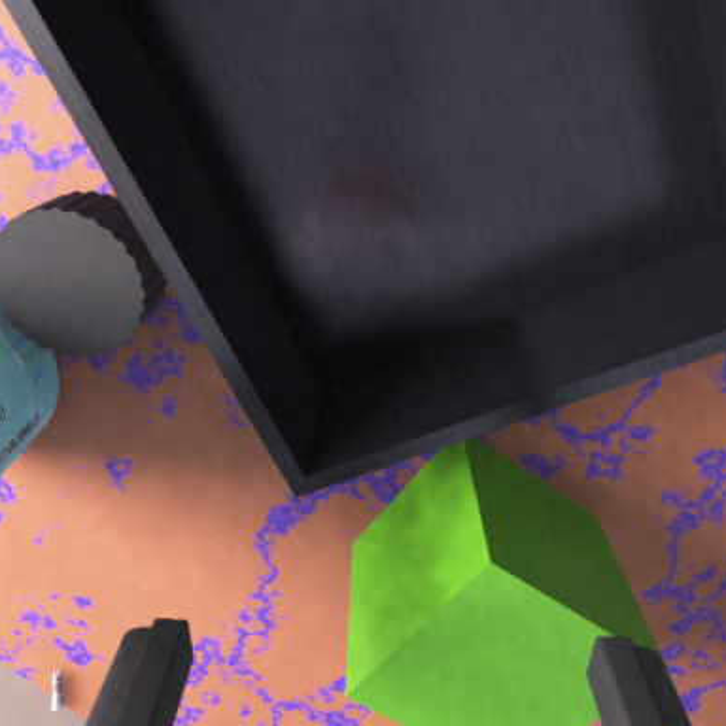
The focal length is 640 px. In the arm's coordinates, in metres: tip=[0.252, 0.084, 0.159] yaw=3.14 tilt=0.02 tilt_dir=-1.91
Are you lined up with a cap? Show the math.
Cap: at (74, 275)
Where the gripper would land: (385, 452)
Offset right in the image ~ -0.081 m
Offset up in the image ~ 0.066 m
Image right, in the arm's axes = (cos(yaw), sin(yaw)) = (cos(3.14), sin(3.14)) = (-1.000, 0.002)
Image up, in the arm's axes = (-sin(yaw), cos(yaw)) = (-0.002, -1.000)
Move = offset right * image right + offset up * image up = -0.081 * (-1.000, 0.002) + 0.066 * (-0.002, -1.000) = (0.081, -0.066) m
Goal = tip + move = (0.252, 0.084) + (0.081, -0.066) = (0.333, 0.018) m
Length of the move = sqrt(0.081**2 + (-0.066)**2) = 0.104 m
Lined up (within 0.02 m)? 0.104 >= 0.02, so no
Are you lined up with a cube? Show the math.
Cube: at (483, 600)
Where the gripper would land: (385, 452)
Offset right in the image ~ 0.023 m
Offset up in the image ~ -0.001 m
Image right, in the arm's axes = (cos(yaw), sin(yaw)) = (cos(3.14), sin(3.14)) = (-1.000, 0.002)
Image up, in the arm's axes = (-sin(yaw), cos(yaw)) = (-0.002, -1.000)
Move = offset right * image right + offset up * image up = 0.023 * (-1.000, 0.002) + (-0.001) * (-0.002, -1.000) = (-0.023, 0.001) m
Goal = tip + move = (0.252, 0.084) + (-0.023, 0.001) = (0.229, 0.085) m
Length of the move = sqrt((-0.023)**2 + 0.001**2) = 0.023 m
Lined up (within 0.02 m)? 0.023 >= 0.02, so no
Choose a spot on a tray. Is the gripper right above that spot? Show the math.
Tray: at (460, 195)
Where the gripper would land: (385, 452)
Offset right in the image ~ 0.017 m
Offset up in the image ~ 0.084 m
Image right, in the arm's axes = (cos(yaw), sin(yaw)) = (cos(3.14), sin(3.14)) = (-1.000, 0.002)
Image up, in the arm's axes = (-sin(yaw), cos(yaw)) = (-0.002, -1.000)
Move = offset right * image right + offset up * image up = 0.017 * (-1.000, 0.002) + 0.084 * (-0.002, -1.000) = (-0.017, -0.084) m
Goal = tip + move = (0.252, 0.084) + (-0.017, -0.084) = (0.235, 0.000) m
Length of the move = sqrt((-0.017)**2 + (-0.084)**2) = 0.086 m
Lined up (within 0.02 m)? 0.086 >= 0.02, so no
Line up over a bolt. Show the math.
Bolt: at (57, 691)
Where the gripper would land: (385, 452)
Offset right in the image ~ -0.129 m
Offset up in the image ~ -0.117 m
Image right, in the arm's axes = (cos(yaw), sin(yaw)) = (cos(3.14), sin(3.14)) = (-1.000, 0.002)
Image up, in the arm's axes = (-sin(yaw), cos(yaw)) = (-0.002, -1.000)
Move = offset right * image right + offset up * image up = -0.129 * (-1.000, 0.002) + (-0.117) * (-0.002, -1.000) = (0.129, 0.117) m
Goal = tip + move = (0.252, 0.084) + (0.129, 0.117) = (0.381, 0.201) m
Length of the move = sqrt(0.129**2 + 0.117**2) = 0.174 m
Lined up already (within 0.02 m)? 0.174 >= 0.02, so no
